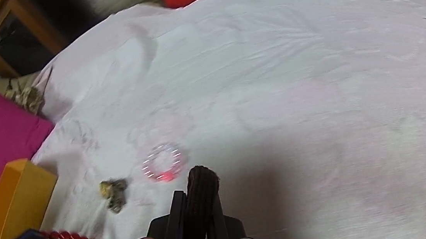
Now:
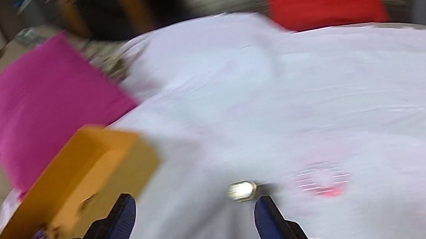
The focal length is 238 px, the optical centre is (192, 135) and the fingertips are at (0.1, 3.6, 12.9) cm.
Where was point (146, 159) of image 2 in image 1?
[41, 180]
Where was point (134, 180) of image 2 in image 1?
[36, 202]
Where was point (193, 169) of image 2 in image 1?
[74, 180]
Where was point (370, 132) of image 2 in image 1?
[217, 93]
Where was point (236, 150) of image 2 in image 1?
[102, 152]
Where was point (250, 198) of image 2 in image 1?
[106, 197]
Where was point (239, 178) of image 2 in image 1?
[103, 179]
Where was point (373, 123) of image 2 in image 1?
[223, 82]
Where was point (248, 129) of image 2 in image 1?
[113, 127]
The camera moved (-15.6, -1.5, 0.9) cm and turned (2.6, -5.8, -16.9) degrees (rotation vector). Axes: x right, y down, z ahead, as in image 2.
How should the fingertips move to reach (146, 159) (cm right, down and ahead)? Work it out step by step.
In image 1: (41, 180)
Lens distortion: too large to triangulate
Depth by eye ≈ 32.8 cm
Right of the camera = (x - centre x) × depth / focal length = (146 - 192) × 32.8 / 238 = -6.3 cm
Down from the camera = (y - centre y) × depth / focal length = (159 - 135) × 32.8 / 238 = 3.3 cm
From the fingertips = (right, down, depth) - fingertips = (-6.3, 3.3, 32.8) - (0.1, 3.6, 12.9) = (-6.4, -0.3, 19.9) cm
Between the fingers? no
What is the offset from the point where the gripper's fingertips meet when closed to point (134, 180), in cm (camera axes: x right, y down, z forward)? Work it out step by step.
In image 1: (36, 202)
Lens distortion: too large to triangulate
Depth by eye ≈ 31.1 cm
Right of the camera ≈ -7.8 cm
Down from the camera ≈ 6.2 cm
From the fingertips = (right, down, depth) - fingertips = (-7.8, 6.2, 31.1) - (0.1, 3.6, 12.9) = (-7.9, 2.6, 18.2) cm
Between the fingers? no
